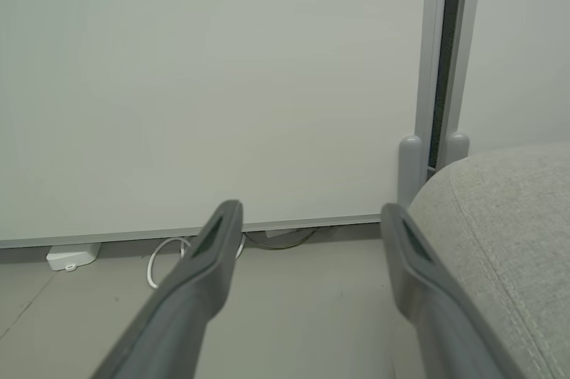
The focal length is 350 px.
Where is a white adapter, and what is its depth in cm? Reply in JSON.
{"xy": [68, 256], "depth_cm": 74.8}
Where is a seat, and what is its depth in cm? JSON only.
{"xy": [541, 253], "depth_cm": 20.8}
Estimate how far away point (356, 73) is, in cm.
55.6
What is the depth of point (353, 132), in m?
0.611
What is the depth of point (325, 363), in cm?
53.7
